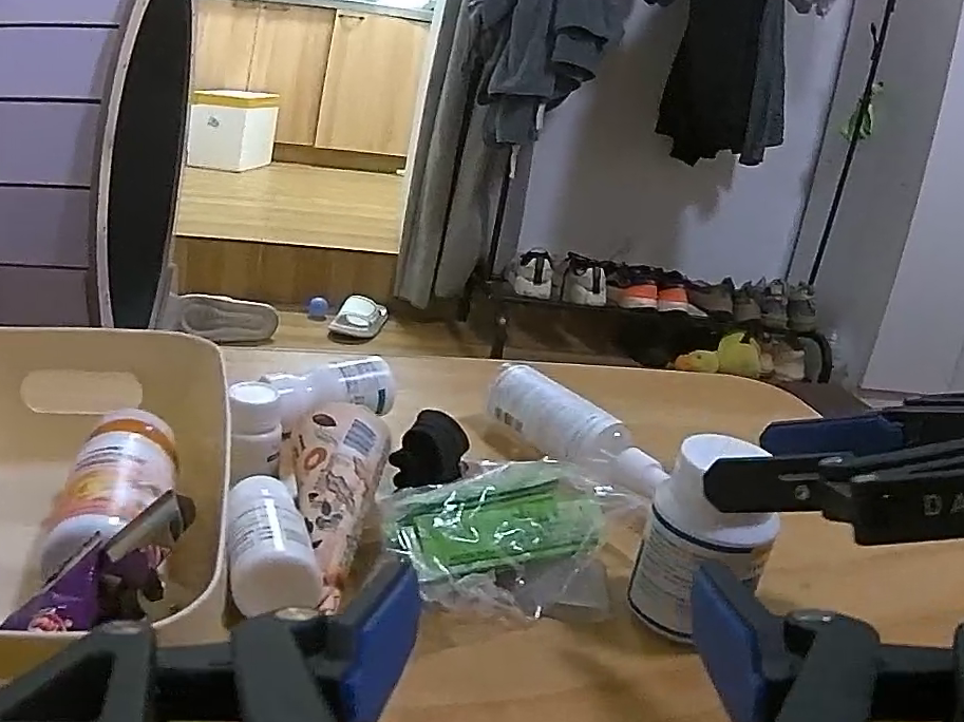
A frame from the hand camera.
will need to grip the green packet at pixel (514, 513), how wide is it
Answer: approx. 39 mm
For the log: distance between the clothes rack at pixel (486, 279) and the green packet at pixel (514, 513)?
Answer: approx. 1790 mm
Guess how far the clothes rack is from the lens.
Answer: approx. 2056 mm
